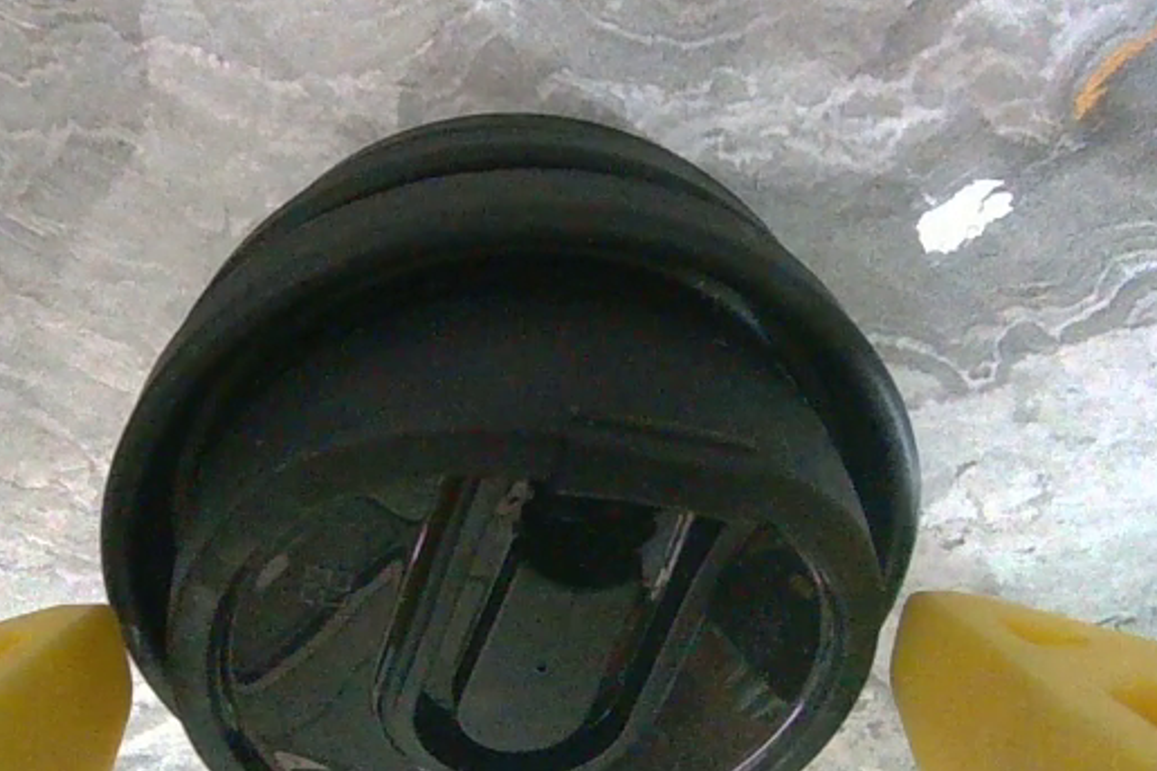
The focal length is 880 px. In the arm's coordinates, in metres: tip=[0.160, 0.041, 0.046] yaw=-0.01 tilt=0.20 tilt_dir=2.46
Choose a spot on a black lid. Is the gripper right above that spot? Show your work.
Black lid: pixel (511, 511)
Spot straight below the gripper: (511, 641)
Gap right in the picture ≈ 0.002 m
Gap up in the picture ≈ 0.023 m
Picture right, in the arm's axes = (cos(yaw), sin(yaw)) = (cos(-0.01), sin(-0.01)) = (1.000, -0.010)
Picture up, in the arm's axes = (-sin(yaw), cos(yaw)) = (0.010, 1.000)
Move = gap right × picture right + gap up × picture up = 0.002 × (1.000, -0.010) + 0.023 × (0.010, 1.000) = (0.002, 0.023) m
Target = tip + move = (0.160, 0.041) + (0.002, 0.023) = (0.162, 0.064) m
Distance to move = √(0.002² + 0.023²) = 0.023 m
Lined up (within 0.02 m)? 0.023 ≥ 0.02, so no
